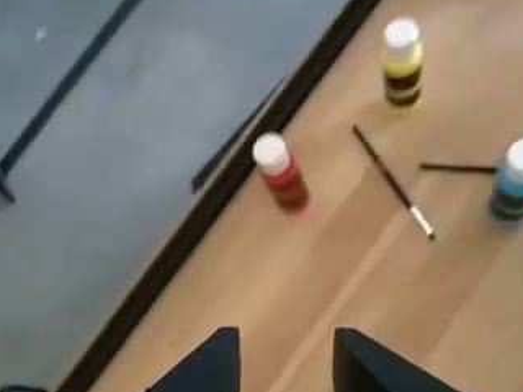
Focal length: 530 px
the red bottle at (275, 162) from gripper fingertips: 13.4in
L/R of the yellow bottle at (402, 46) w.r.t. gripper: right
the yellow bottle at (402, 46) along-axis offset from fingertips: 14.5in
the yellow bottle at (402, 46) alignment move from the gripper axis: right by 4.9in / up by 2.8in
